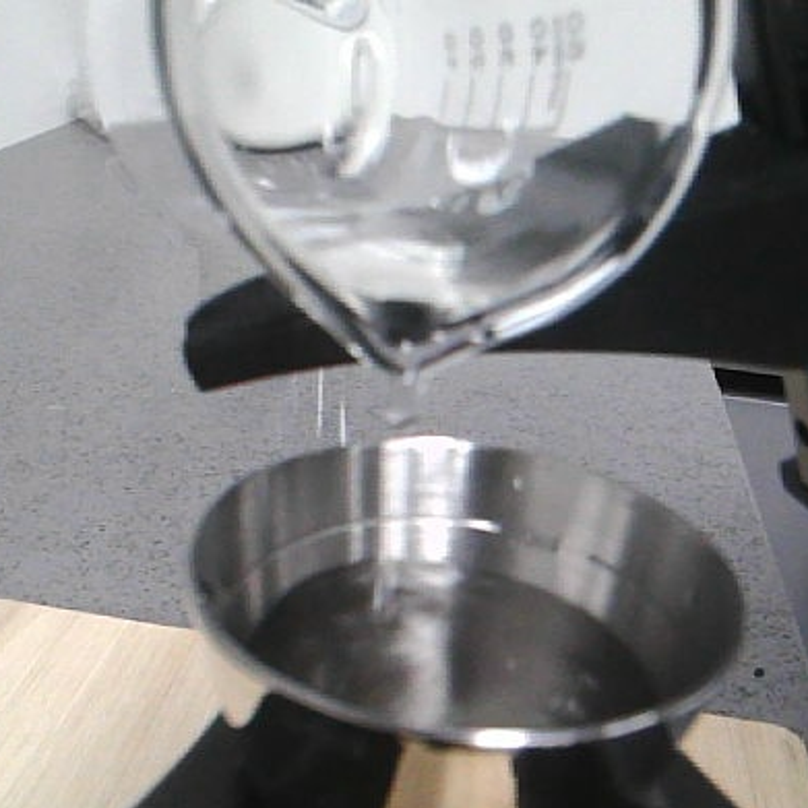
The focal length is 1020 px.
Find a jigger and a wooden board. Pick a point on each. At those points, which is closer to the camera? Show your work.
Jigger: pixel (451, 620), depth ≈ 10.3 cm
Wooden board: pixel (44, 718), depth ≈ 29.7 cm
Comparison: 10.3 < 29.7
Closer: jigger
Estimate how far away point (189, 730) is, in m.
0.299
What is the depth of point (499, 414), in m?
0.562
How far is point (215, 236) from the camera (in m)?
0.081
